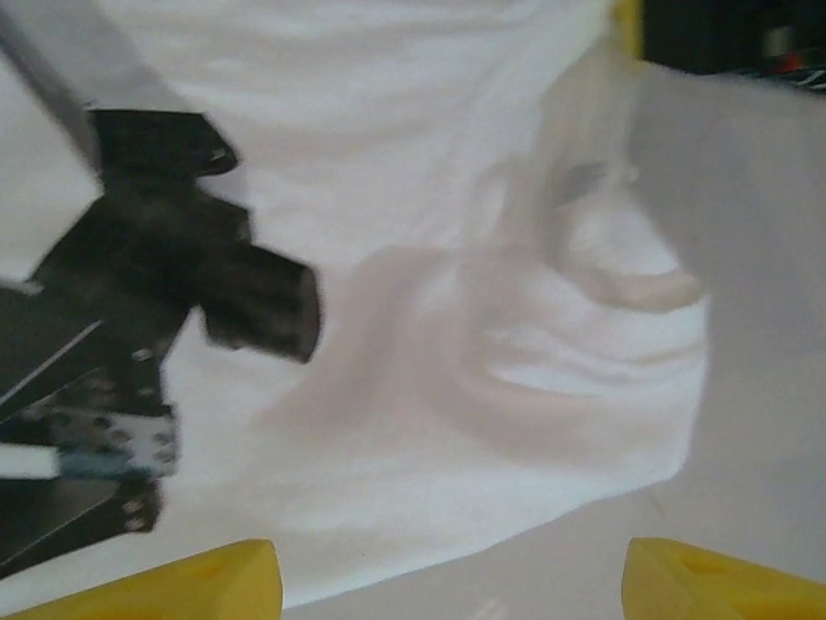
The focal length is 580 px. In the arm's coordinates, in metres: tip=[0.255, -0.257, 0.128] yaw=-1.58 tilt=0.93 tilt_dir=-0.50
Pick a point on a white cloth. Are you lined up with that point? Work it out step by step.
White cloth: at (508, 368)
Where the gripper would land, going straight down: (268, 562)
Offset right in the picture ≈ 0.094 m
Offset up in the picture ≈ 0.078 m
Picture right, in the arm's axes = (cos(yaw), sin(yaw)) = (cos(-1.58), sin(-1.58)) = (-0.009, -1.000)
Picture up, in the arm's axes = (-sin(yaw), cos(yaw)) = (1.000, -0.009)
Move = offset right × picture right + offset up × picture up = 0.094 × (-0.009, -1.000) + 0.078 × (1.000, -0.009) = (0.077, -0.095) m
Target = tip + move = (0.255, -0.257) + (0.077, -0.095) = (0.332, -0.352) m
Distance to move = √(0.077² + (-0.095)²) = 0.122 m
Lined up (within 0.02 m)? 0.122 ≥ 0.02, so no
